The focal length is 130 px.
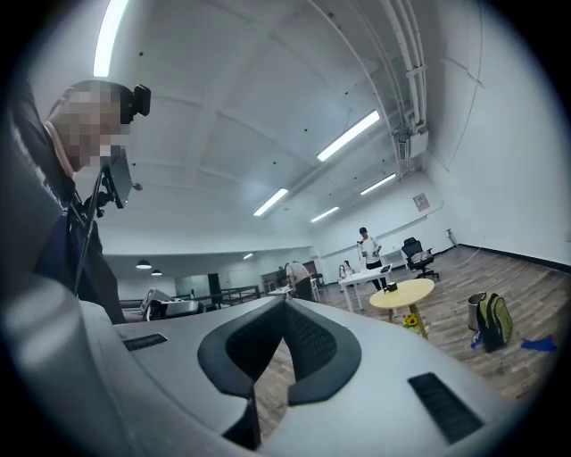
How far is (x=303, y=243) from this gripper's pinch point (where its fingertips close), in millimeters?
7198

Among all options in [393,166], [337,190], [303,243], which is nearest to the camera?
[393,166]

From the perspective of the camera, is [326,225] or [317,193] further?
[326,225]

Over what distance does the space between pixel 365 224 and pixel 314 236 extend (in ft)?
9.812

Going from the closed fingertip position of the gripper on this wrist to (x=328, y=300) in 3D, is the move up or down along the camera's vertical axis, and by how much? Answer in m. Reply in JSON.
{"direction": "down", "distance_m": 2.561}

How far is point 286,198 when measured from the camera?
4.939 m

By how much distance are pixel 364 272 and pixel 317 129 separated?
3415 mm

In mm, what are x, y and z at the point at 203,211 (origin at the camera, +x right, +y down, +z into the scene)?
(-2764, -529, 4305)

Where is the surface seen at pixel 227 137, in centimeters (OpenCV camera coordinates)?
(-125.3, -201.8, 261.5)

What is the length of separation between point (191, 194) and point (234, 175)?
1.779 meters

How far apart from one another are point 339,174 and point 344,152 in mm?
1085

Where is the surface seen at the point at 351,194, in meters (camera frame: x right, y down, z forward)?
(3.065, -1.442, 5.613)

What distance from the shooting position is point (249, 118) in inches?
90.67

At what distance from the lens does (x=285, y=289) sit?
3.818 meters

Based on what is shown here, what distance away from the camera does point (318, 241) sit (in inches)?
307.58

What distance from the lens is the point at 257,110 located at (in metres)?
2.179

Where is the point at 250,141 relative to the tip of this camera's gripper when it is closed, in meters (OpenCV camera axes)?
(-0.778, -2.059, 2.748)

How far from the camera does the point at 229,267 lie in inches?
332.86

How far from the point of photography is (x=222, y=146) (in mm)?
2811

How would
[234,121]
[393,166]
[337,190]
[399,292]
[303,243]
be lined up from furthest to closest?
[303,243], [337,190], [393,166], [234,121], [399,292]

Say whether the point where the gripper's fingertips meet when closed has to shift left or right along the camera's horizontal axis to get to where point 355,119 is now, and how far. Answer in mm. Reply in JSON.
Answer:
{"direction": "right", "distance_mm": 1768}

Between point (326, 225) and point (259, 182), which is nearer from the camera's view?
point (259, 182)

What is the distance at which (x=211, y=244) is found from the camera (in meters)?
4.143

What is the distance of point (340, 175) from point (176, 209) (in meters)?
5.645

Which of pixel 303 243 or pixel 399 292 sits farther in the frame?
pixel 303 243

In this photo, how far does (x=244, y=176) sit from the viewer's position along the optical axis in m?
3.848

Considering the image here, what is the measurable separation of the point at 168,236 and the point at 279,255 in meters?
5.866
